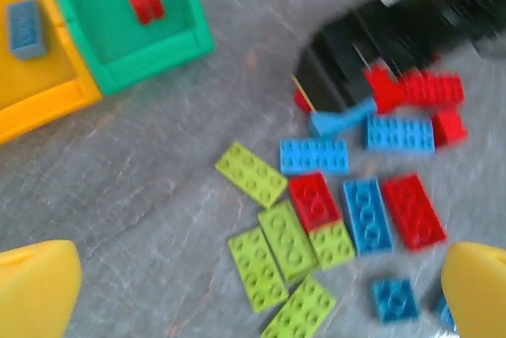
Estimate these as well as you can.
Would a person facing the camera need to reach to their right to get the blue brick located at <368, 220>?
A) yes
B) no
B
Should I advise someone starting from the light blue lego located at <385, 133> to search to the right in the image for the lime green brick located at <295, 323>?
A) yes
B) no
B
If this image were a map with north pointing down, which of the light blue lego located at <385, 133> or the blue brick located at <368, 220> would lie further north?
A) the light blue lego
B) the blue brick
B
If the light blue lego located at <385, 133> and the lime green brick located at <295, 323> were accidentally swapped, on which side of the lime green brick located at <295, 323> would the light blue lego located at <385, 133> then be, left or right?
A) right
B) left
B
